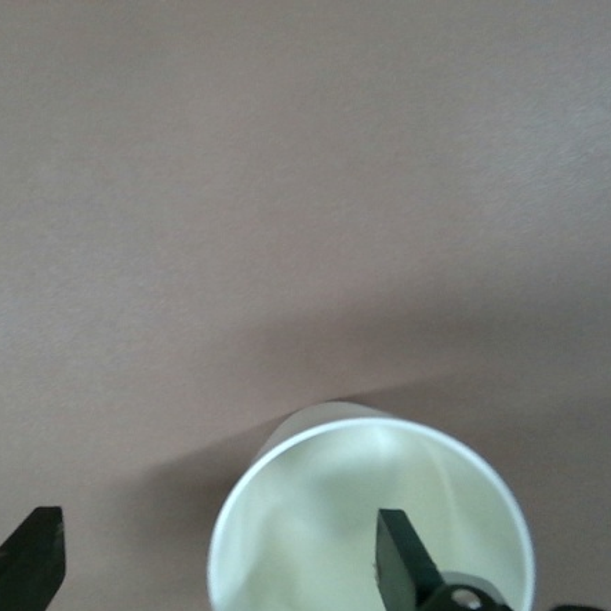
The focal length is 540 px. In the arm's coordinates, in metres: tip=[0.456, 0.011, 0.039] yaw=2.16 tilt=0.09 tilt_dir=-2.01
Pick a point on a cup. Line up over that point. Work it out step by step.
Cup: at (291, 564)
Going straight down, the gripper lands at: (220, 539)
Gap right in the image ~ 0.021 m
Gap up in the image ~ -0.020 m
Image right, in the arm's axes = (cos(yaw), sin(yaw)) = (cos(2.16), sin(2.16)) = (-0.556, 0.831)
Image up, in the arm's axes = (-sin(yaw), cos(yaw)) = (-0.831, -0.556)
Move = gap right * image right + gap up * image up = 0.021 * (-0.556, 0.831) + (-0.020) * (-0.831, -0.556) = (0.005, 0.029) m
Goal = tip + move = (0.456, 0.011) + (0.005, 0.029) = (0.461, 0.040) m
Distance to move = sqrt(0.005**2 + 0.029**2) = 0.029 m
Lined up before the move (within 0.02 m)? 0.029 >= 0.02, so no
